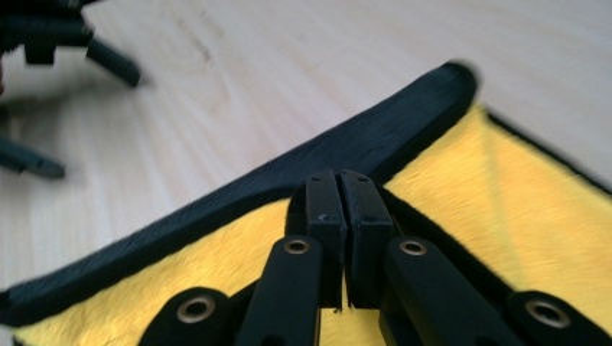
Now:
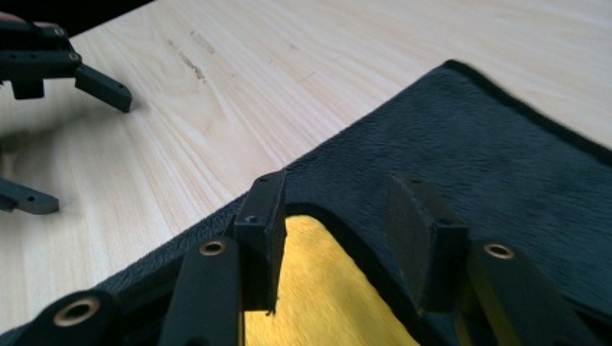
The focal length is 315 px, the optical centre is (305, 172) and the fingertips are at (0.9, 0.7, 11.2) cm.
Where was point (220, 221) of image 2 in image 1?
[221, 198]
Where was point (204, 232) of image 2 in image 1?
[207, 207]
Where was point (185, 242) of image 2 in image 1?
[187, 216]
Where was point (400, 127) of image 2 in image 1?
[398, 122]
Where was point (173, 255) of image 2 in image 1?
[176, 227]
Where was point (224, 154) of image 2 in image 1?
[228, 136]
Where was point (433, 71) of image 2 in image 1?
[433, 71]
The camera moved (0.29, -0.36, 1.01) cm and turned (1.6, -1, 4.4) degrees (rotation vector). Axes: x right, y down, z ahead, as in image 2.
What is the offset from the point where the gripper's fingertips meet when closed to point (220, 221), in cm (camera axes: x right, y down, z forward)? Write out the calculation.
In image 1: (221, 198)
Lens distortion: small
Corrected for the turn = (221, 198) rotated by (-1.6, 1, -4.4) degrees = (229, 213)
Shift in x = 229 - 220 = 9 px, too small to triangulate
Depth by eye: about 16.8 cm
Right of the camera = (x - centre x) * depth / focal length = (220 - 305) * 16.8 / 315 = -4.5 cm
Down from the camera = (y - centre y) * depth / focal length = (221 - 172) * 16.8 / 315 = 2.6 cm
Offset = (right, down, depth) - fingertips = (-4.5, 2.6, 16.8) - (0.9, 0.7, 11.2) = (-5.4, 1.9, 5.6) cm
Would closing now pinch that exact spot? no
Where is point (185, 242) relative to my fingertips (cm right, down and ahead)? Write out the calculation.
In image 1: (187, 216)
Lens distortion: small
Corrected for the turn = (187, 216) rotated by (-1.6, 1, -4.4) degrees = (197, 233)
Shift in x = 197 - 185 = 12 px
Pixels from centre = 197 - 305 = -108 px
Depth = (focal length * move right - pixels from centre * move ahead) / shift = (315 * 0.29 - (-108) * 1.01) / 12 = (91.35 - (-109.08)) / 12 = 200.43 / 12 = 16.7 cm
Right of the camera = (x - centre x) * depth / focal length = (185 - 305) * 16.7 / 315 = -6.4 cm
Down from the camera = (y - centre y) * depth / focal length = (242 - 172) * 16.7 / 315 = 3.7 cm
Offset = (right, down, depth) - fingertips = (-6.4, 3.7, 16.7) - (0.9, 0.7, 11.2) = (-7.3, 3.0, 5.5) cm
Would closing now pinch that exact spot? no
